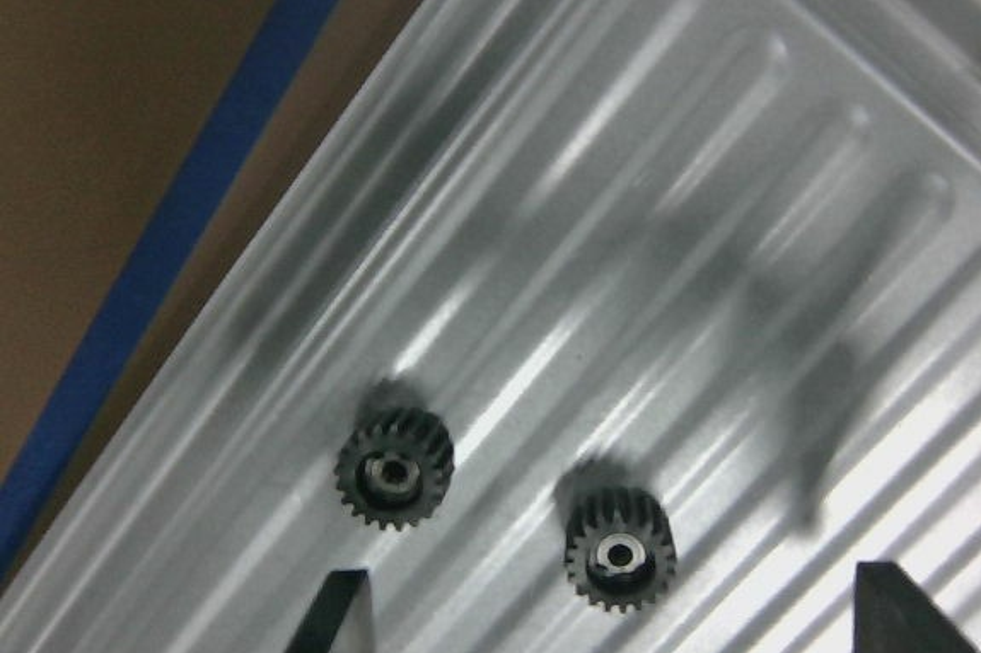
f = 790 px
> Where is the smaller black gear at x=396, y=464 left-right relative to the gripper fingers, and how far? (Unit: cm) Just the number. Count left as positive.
4.2
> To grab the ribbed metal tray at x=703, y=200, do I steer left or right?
right
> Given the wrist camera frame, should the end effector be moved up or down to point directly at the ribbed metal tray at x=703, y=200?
up
